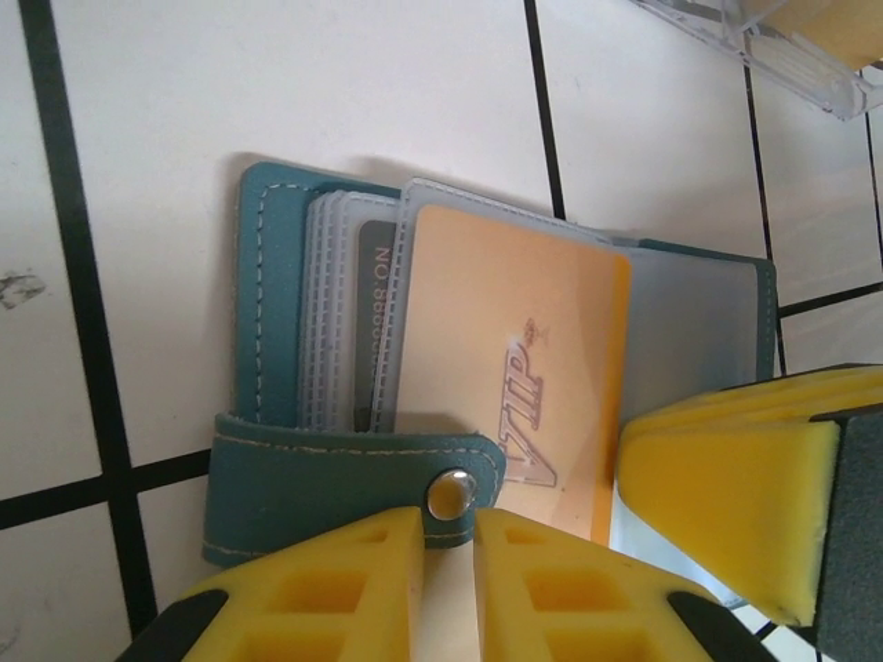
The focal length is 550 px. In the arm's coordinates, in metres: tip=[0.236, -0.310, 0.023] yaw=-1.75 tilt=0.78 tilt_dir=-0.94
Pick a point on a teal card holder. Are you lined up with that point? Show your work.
Teal card holder: pixel (269, 276)
Spot straight below the gripper: (447, 532)
Error right in the image: about -0.029 m
Error up in the image: about 0.043 m
Image right, in the arm's axes = (cos(yaw), sin(yaw)) = (cos(-1.75), sin(-1.75)) = (-0.178, -0.984)
Image up, in the arm's axes = (-sin(yaw), cos(yaw)) = (0.984, -0.178)
Move = error right * image right + error up * image up = -0.029 * (-0.178, -0.984) + 0.043 * (0.984, -0.178) = (0.047, 0.021) m
Goal = tip + move = (0.236, -0.310) + (0.047, 0.021) = (0.283, -0.289) m
Distance to move = sqrt(0.047^2 + 0.021^2) = 0.051 m
Lined up (within 0.02 m)? 0.051 >= 0.02, so no
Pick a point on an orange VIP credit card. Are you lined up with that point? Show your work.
Orange VIP credit card: pixel (511, 331)
Spot straight below the gripper: (447, 532)
Error right in the image: about 0.014 m
Error up in the image: about 0.035 m
Image right, in the arm's axes = (cos(yaw), sin(yaw)) = (cos(-1.75), sin(-1.75)) = (-0.178, -0.984)
Image up, in the arm's axes = (-sin(yaw), cos(yaw)) = (0.984, -0.178)
Move = error right * image right + error up * image up = 0.014 * (-0.178, -0.984) + 0.035 * (0.984, -0.178) = (0.032, -0.020) m
Goal = tip + move = (0.236, -0.310) + (0.032, -0.020) = (0.268, -0.330) m
Distance to move = sqrt(0.032^2 + (-0.020)^2) = 0.038 m
Lined up (within 0.02 m)? 0.038 >= 0.02, so no
